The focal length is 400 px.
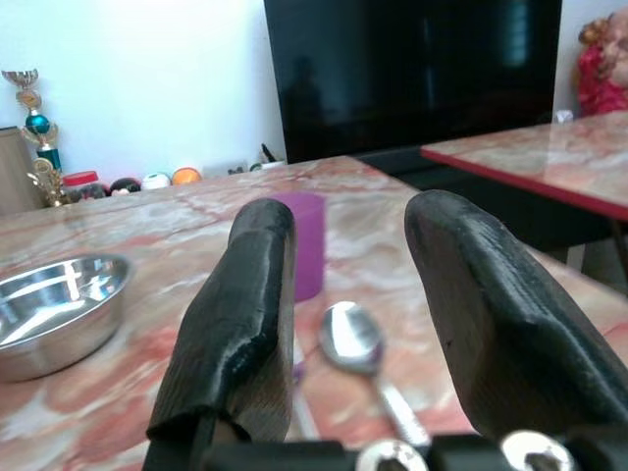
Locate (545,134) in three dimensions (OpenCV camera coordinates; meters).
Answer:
(0.522, -0.218, 0.892)

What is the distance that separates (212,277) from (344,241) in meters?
0.374

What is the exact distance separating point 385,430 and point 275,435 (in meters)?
0.147

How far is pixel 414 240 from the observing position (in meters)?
0.097

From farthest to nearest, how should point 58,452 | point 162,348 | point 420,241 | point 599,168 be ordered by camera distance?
1. point 599,168
2. point 162,348
3. point 58,452
4. point 420,241

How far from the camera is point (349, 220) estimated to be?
0.504m

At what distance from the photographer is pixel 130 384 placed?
0.854 ft

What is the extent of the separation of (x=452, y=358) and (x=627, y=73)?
1.856 m

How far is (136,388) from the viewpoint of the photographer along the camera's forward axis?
0.255 meters

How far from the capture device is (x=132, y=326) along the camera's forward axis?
323 millimetres

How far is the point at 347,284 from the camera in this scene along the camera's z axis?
1.148 ft

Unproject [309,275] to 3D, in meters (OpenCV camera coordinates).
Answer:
(-0.004, 0.036, 0.330)

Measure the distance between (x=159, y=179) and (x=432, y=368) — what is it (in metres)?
1.274

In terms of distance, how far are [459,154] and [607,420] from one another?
83.0 centimetres

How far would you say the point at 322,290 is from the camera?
0.345 m

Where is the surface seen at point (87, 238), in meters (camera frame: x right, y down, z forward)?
(-0.332, 0.011, 0.580)

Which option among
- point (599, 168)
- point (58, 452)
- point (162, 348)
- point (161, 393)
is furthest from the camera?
point (599, 168)

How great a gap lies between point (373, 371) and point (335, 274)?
5.38 inches

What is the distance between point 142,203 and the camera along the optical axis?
28.91 inches

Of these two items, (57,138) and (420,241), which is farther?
(57,138)

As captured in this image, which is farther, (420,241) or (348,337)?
(348,337)

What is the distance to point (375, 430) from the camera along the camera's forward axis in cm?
20.1

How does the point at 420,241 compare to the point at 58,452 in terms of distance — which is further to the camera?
the point at 58,452
